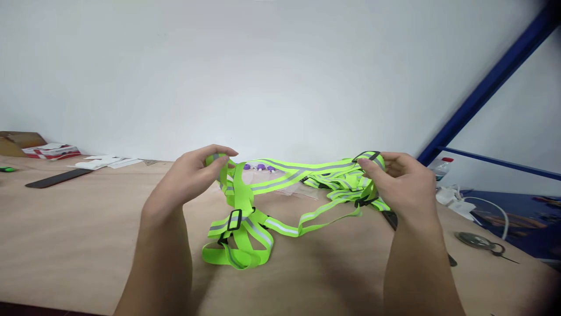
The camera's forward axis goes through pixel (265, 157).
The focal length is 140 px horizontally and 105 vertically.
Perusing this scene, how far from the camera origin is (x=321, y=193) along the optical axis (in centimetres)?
55.0

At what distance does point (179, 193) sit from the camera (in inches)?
6.57

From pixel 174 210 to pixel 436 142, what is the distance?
3.243ft

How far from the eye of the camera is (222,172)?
0.843 feet

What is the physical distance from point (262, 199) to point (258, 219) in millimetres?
108

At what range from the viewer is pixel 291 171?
1.048 feet

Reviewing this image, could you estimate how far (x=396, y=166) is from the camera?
0.22m

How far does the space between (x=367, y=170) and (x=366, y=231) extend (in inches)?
12.87

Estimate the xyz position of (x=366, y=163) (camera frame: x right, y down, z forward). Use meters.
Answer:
(0.158, 0.013, 0.212)

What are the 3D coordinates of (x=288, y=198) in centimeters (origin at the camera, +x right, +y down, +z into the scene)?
(8.4, 20.3, 49.5)

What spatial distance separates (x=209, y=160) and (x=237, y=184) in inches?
4.04

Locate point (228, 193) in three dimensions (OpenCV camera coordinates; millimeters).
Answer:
(-79, 101, 285)

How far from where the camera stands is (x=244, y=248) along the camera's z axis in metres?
0.31

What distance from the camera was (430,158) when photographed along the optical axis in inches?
24.79

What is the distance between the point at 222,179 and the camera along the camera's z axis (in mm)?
262

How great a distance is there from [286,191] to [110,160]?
972 millimetres

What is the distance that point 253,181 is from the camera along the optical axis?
59.2 cm

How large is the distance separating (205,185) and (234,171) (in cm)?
11.4
